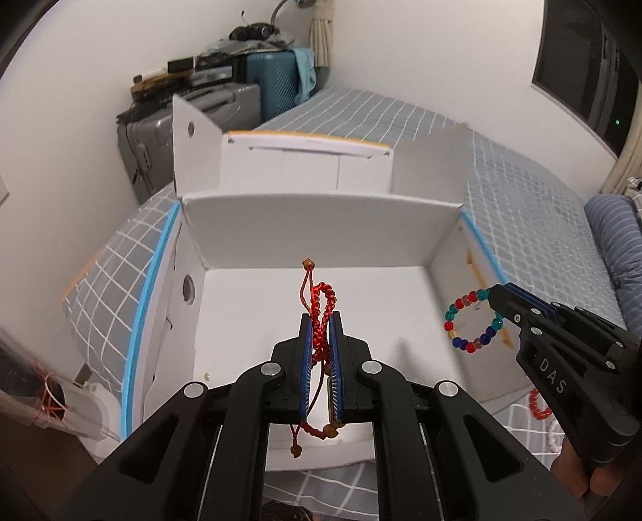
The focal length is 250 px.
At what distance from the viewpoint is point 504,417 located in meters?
0.201

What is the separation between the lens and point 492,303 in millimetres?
142

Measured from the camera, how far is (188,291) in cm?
24.3

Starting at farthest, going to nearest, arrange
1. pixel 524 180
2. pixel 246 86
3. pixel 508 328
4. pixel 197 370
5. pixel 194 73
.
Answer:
pixel 524 180, pixel 246 86, pixel 194 73, pixel 197 370, pixel 508 328

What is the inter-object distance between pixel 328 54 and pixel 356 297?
42.31 inches

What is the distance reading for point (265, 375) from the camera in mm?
74

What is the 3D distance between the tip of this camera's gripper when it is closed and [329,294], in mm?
20

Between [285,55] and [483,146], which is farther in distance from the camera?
[483,146]

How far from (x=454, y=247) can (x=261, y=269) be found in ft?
0.831

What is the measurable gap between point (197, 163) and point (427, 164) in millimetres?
337

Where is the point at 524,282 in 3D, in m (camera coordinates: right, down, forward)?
(0.405, 0.039, 0.361)

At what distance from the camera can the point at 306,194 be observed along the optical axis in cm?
23.6

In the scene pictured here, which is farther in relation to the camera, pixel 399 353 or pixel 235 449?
pixel 399 353

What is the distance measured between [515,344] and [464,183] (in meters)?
0.200

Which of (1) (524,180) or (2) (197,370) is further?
(1) (524,180)

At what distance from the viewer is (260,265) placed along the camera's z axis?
0.310 metres

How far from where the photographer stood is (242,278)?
0.993ft

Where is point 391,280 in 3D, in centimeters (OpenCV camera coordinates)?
(10.0, 2.4, 33.0)

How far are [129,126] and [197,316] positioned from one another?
1.856 ft

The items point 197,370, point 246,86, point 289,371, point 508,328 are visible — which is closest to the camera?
point 289,371

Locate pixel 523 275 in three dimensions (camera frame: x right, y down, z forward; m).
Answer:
(0.413, 0.026, 0.374)

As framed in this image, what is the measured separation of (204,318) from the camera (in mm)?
264

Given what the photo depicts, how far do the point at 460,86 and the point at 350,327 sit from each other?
45.81 inches

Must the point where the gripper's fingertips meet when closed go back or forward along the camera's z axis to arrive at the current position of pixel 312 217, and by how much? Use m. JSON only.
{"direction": "forward", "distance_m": 0.128}

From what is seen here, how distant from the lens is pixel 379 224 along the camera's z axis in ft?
0.909

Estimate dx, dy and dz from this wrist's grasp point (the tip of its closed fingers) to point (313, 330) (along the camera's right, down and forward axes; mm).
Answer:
(-3, -3, -17)

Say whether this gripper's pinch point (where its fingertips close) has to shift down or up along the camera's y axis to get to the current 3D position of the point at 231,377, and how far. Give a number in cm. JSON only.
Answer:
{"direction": "down", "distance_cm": 8.4}
